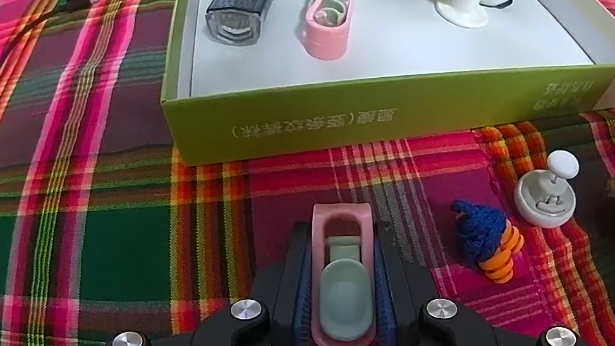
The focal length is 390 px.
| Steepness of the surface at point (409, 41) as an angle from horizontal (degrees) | 2 |
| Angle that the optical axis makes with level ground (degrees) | 57 |
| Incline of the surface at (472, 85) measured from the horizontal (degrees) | 88 |
